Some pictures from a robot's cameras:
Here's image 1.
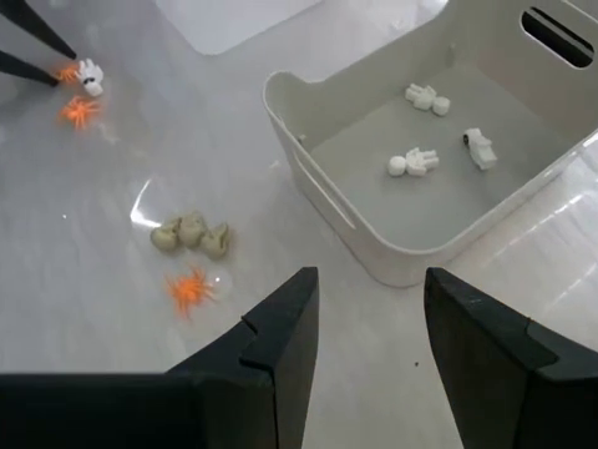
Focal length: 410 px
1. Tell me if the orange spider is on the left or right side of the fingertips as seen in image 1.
left
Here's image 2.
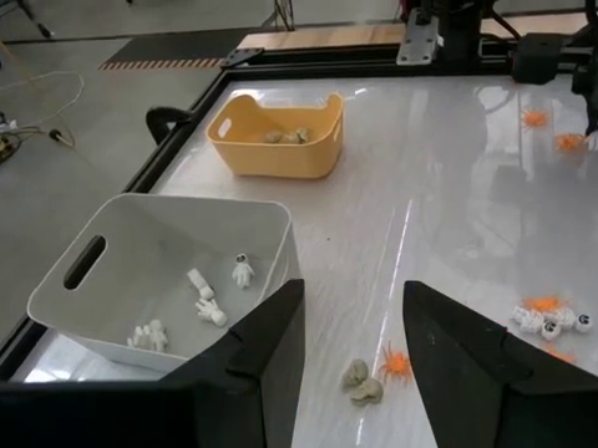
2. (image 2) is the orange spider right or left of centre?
right
